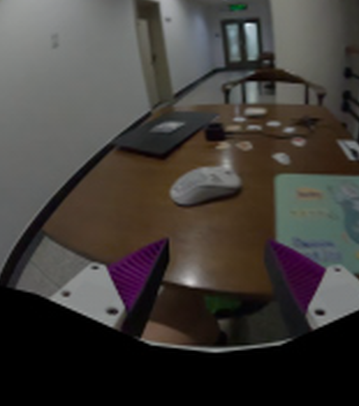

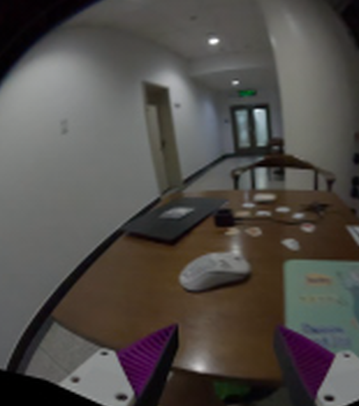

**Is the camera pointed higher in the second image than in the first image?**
Yes

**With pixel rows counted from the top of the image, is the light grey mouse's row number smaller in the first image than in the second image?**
Yes

